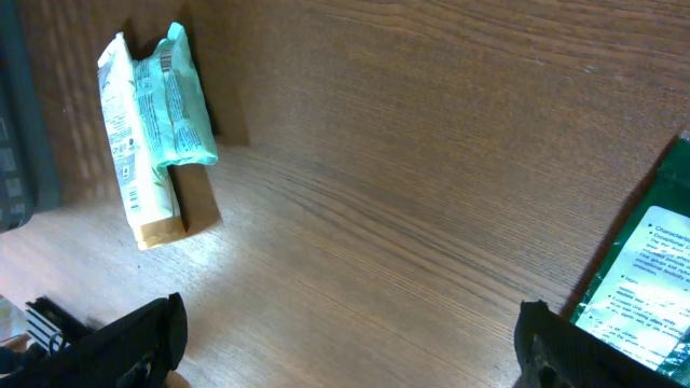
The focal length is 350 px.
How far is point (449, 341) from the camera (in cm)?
28.5
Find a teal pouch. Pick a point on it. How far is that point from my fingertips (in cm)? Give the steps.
Where the fingertips would meet: at (341, 321), depth ≈ 9.5 cm
Teal pouch: at (170, 104), depth ≈ 31.3 cm
Forward = object depth − fingertip depth = 31.3 − 9.5 = 21.8 cm
Right of the fingertips ≈ -15.4 cm
Down from the fingertips ≈ -11.5 cm
Straight-line distance = √(forward² + right² + down²) = √(21.8² + (-15.4)² + (-11.5)²) = 29.1 cm
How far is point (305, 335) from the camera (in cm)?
34.6
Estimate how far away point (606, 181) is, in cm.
22.1
